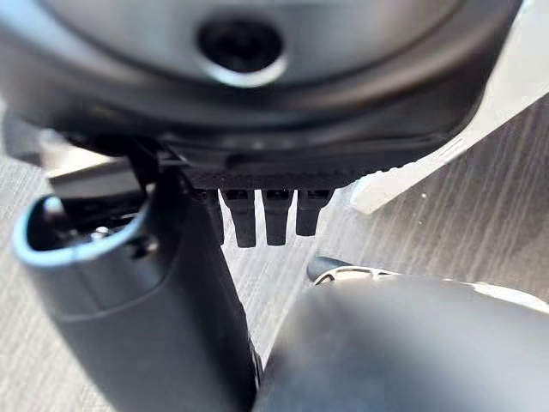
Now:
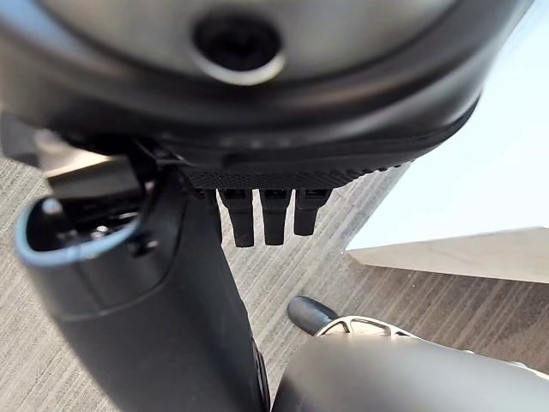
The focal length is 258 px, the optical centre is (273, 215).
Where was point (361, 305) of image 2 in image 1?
[376, 252]
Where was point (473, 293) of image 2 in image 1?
[478, 215]
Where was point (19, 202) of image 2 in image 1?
hidden
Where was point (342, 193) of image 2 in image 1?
hidden
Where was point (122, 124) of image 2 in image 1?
on the gripper
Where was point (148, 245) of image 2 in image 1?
on the gripper
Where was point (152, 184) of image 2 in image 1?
on the gripper
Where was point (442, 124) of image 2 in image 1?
on the gripper
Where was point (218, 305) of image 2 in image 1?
on the gripper
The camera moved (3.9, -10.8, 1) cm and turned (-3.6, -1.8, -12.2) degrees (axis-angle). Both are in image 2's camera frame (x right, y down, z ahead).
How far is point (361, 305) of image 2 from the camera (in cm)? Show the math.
Same point in image 1: (376, 252)
Lens distortion: small
Without the rotation = (376, 252) rotated by (3.6, 1.8, 12.2) degrees = (376, 258)
Disparity in y = 258 - 305 = -47 px
Pixels from centre = 258 - 215 = 43 px
Depth = (focal length * move down - pixels from centre * move ahead) / disparity = (258 * (-10.8) - 43 * 1) / (-47) = (-2786.4 - 43) / (-47) = -2829.4 / (-47) = 60.2 cm
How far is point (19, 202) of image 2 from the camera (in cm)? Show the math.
Same point in image 1: hidden, so can't triangulate
Estimated depth: about 60.5 cm
